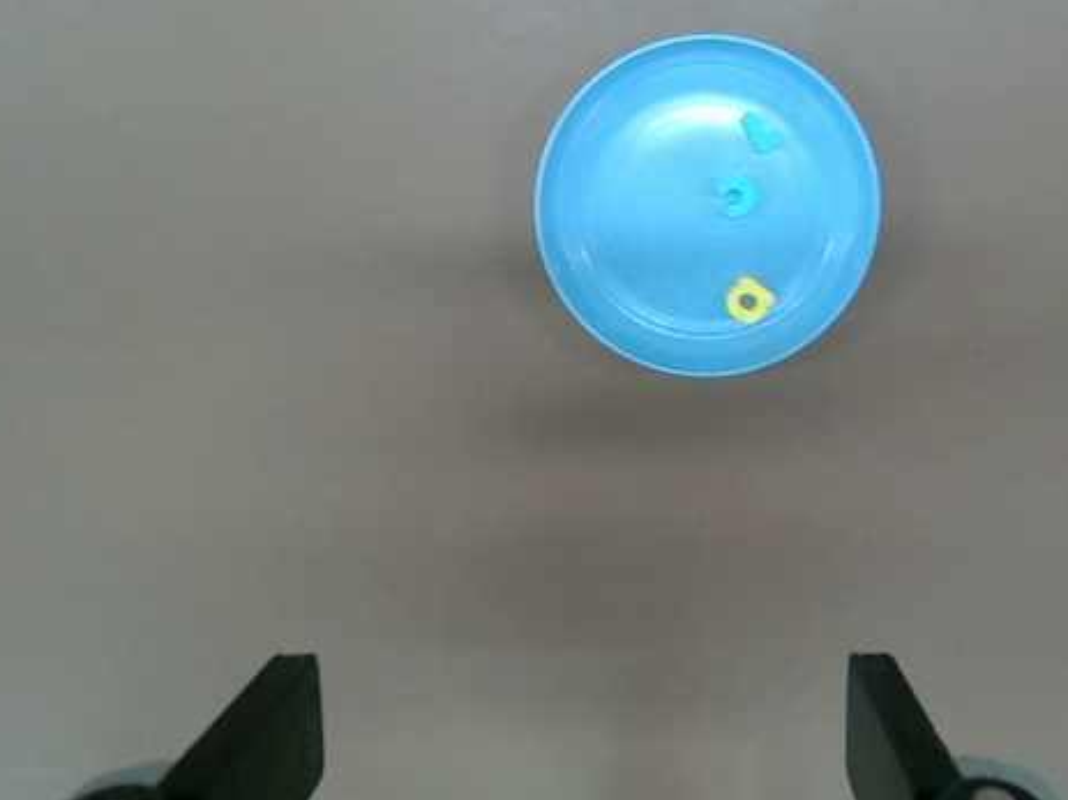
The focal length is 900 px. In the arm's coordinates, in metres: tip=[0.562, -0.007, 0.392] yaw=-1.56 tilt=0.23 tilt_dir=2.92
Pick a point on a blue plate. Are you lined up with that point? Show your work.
Blue plate: pixel (637, 247)
Spot straight below the gripper: (658, 239)
Gap right in the picture ≈ -0.012 m
Gap up in the picture ≈ -0.005 m
Picture right, in the arm's axes = (cos(yaw), sin(yaw)) = (cos(-1.56), sin(-1.56)) = (0.011, -1.000)
Picture up, in the arm's axes = (-sin(yaw), cos(yaw)) = (1.000, 0.011)
Move = gap right · picture right + gap up · picture up = -0.012 · (0.011, -1.000) + (-0.005) · (1.000, 0.011) = (-0.005, 0.012) m
New position = tip + move = (0.562, -0.007) + (-0.005, 0.012) = (0.557, 0.005) m
Length of the move = √((-0.005)² + 0.012²) = 0.013 m
Lined up (within 0.02 m)? 0.013 < 0.02, so yes
